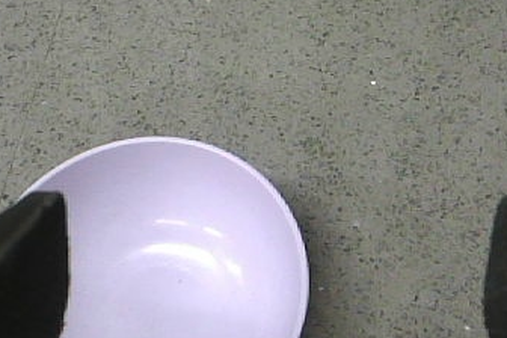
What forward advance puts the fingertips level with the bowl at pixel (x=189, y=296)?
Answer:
7.2 in
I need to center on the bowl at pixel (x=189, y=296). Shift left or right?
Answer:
left
